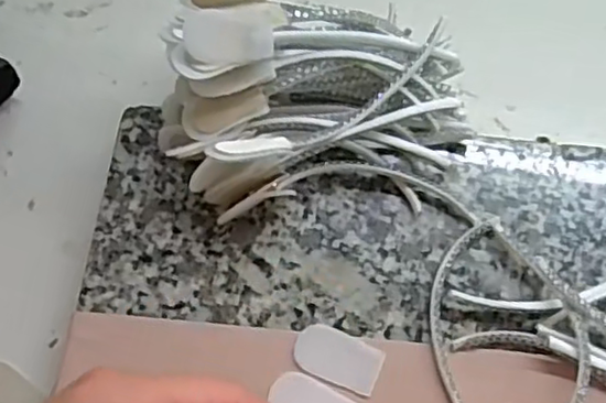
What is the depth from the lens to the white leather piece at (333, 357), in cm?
34.9
